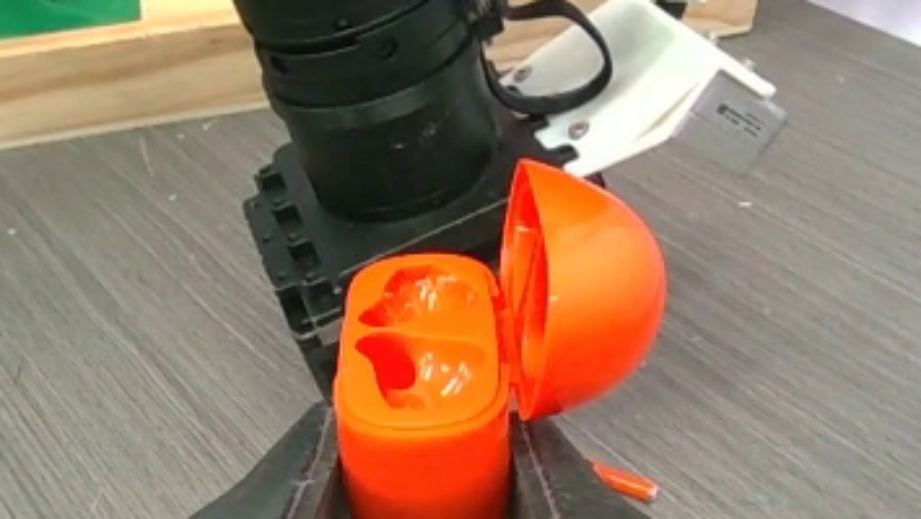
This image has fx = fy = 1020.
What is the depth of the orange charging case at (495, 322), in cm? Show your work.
True size ≈ 4.7 cm
Edges: (350, 502), (603, 190)
Size in the image = √((603 - 350)² + (502 - 190)²) = 402 px
Depth = focal length × true size / size in the image = 1020 × 4.7 / 402 = 11.9 cm
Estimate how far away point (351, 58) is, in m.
0.243
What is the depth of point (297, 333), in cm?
28.7
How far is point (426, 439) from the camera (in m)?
0.111
